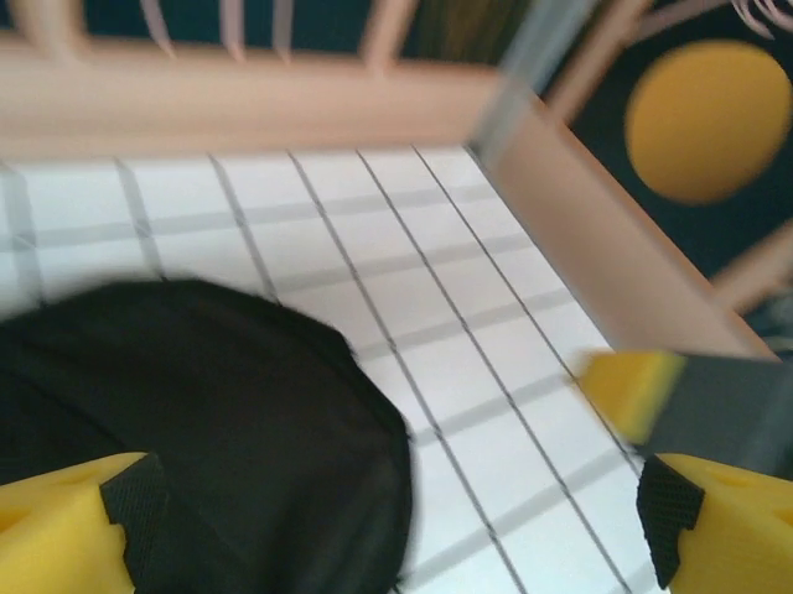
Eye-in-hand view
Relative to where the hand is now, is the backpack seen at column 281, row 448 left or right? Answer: I'd say left.
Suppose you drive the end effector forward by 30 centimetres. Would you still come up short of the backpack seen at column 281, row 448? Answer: no
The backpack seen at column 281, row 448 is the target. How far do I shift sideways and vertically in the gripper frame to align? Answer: It's 8.2 centimetres to the left and 17.5 centimetres down.
